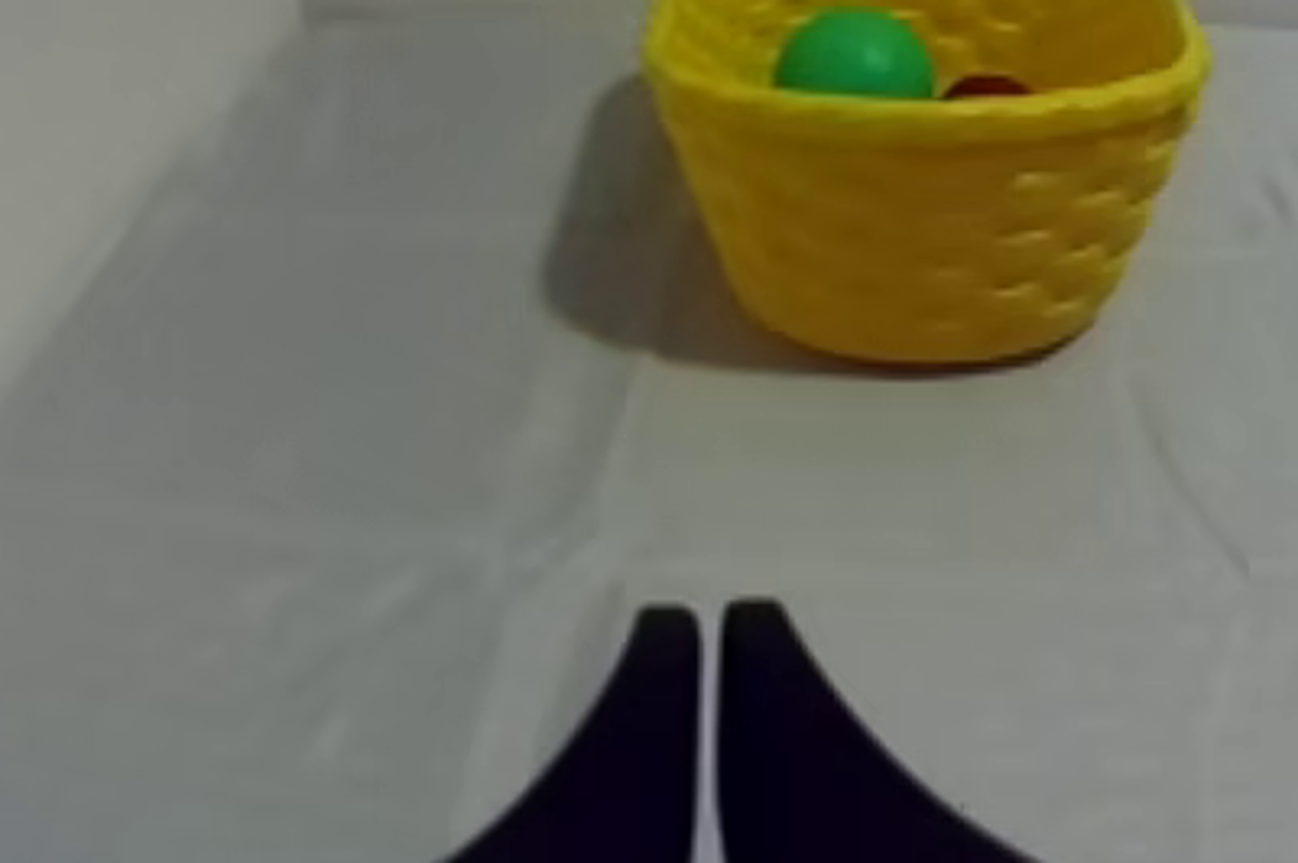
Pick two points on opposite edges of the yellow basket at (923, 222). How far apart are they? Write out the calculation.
Actual size ~ 16.8 cm
Opposite edges: (663, 111), (1192, 111)
Size in the image = 1192 - 663 = 529 px
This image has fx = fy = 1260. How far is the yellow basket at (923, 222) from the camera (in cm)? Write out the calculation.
Distance from the camera = focal length * actual size / size in the image = 1260 * 16.8 / 529 = 40.0 cm
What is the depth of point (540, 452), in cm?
41.6
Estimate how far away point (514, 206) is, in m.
0.543
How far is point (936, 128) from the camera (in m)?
0.358
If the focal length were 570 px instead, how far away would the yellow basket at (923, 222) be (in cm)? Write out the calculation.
Distance from the camera = focal length * actual size / size in the image = 570 * 16.8 / 529 = 18.1 cm
